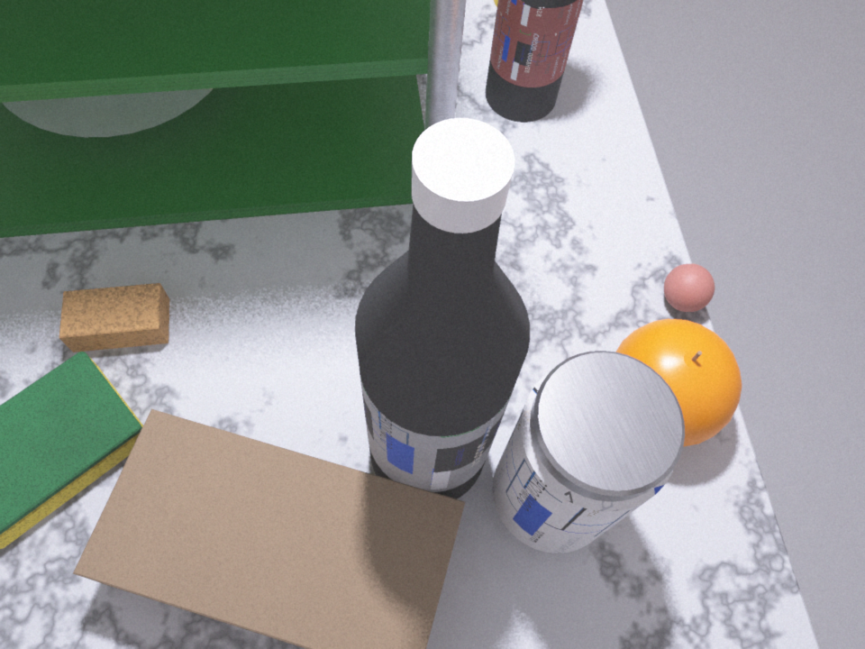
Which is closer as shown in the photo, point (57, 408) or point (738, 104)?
point (57, 408)

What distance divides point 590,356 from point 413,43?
21.9 cm

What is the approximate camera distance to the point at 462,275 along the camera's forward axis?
25.2cm

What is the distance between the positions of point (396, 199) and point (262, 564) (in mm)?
283

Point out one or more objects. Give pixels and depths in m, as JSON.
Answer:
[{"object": "bottle", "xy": [443, 318], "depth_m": 0.274}, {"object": "jar", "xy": [587, 451], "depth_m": 0.340}]

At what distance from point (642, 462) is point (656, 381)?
0.04 m

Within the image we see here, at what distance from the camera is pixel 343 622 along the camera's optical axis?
1.298 ft

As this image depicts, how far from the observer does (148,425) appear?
0.44 metres

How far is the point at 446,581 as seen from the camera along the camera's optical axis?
1.494 feet

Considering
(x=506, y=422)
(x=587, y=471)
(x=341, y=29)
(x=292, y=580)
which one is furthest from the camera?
(x=506, y=422)

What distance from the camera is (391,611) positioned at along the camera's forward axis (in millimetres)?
399

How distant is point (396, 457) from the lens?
0.39 meters

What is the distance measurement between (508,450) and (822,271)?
4.296 ft

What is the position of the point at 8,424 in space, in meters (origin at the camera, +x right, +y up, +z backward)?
(-0.261, -0.061, -0.461)

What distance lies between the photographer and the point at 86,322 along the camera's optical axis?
0.49 metres

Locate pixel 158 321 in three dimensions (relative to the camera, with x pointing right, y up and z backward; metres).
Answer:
(-0.181, 0.002, -0.495)

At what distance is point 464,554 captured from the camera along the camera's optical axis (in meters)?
0.46

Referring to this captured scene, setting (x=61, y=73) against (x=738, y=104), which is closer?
(x=61, y=73)
